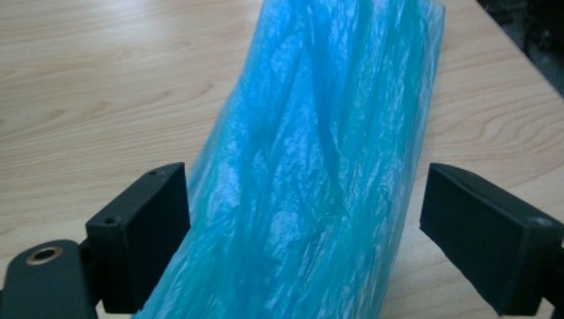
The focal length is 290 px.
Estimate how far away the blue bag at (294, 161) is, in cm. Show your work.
Real span: about 12.1 cm
Endpoints: (210, 139), (410, 193)
Apparent span = sqrt((410 - 210)^2 + (193 - 139)^2) = 207 px
Distance from the camera = focal length * real span / apparent span = 290 * 12.1 / 207 = 17.0 cm
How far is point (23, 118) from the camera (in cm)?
22.3
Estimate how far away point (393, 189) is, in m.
0.143
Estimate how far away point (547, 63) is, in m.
1.114
